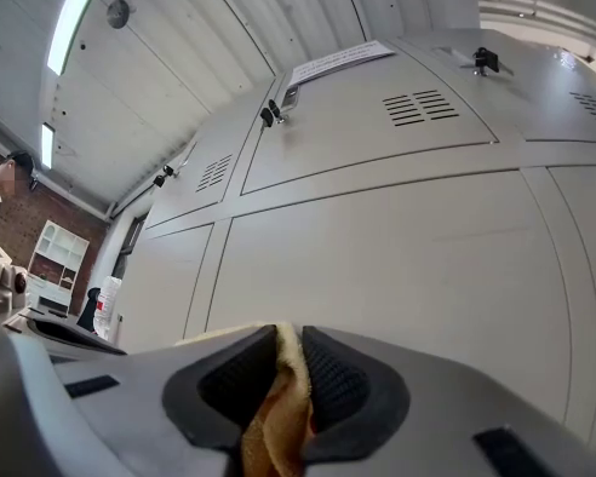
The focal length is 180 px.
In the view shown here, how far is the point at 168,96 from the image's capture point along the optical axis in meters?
1.200

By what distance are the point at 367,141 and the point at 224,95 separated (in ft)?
5.722

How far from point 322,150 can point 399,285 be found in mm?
142

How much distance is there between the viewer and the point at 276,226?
0.507 ft

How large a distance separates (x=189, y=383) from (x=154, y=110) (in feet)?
7.584

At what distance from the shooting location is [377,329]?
3.56 inches

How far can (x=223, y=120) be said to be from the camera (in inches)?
15.51

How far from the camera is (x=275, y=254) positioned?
14.3 cm

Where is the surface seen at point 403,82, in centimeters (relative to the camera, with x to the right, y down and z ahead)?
(13.5, -19.4, 16.8)

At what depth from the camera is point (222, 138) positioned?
32.7 cm

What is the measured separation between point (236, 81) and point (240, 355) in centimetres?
178.2

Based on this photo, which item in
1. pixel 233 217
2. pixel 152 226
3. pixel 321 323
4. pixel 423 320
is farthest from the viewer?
pixel 152 226

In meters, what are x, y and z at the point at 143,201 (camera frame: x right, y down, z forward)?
(-2.454, -0.575, 2.348)

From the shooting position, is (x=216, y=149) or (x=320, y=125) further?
(x=216, y=149)

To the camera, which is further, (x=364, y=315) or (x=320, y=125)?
(x=320, y=125)

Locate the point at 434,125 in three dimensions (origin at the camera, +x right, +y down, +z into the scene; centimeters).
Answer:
(12.3, -10.0, 12.6)

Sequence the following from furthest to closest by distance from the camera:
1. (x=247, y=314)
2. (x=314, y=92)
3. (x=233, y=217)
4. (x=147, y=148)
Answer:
(x=147, y=148)
(x=314, y=92)
(x=233, y=217)
(x=247, y=314)

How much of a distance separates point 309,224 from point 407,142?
0.364 ft

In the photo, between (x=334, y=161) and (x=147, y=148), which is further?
(x=147, y=148)

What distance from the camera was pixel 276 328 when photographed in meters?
0.116

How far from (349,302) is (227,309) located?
9.8 cm

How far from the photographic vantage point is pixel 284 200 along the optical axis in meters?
0.165

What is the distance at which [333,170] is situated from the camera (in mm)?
157
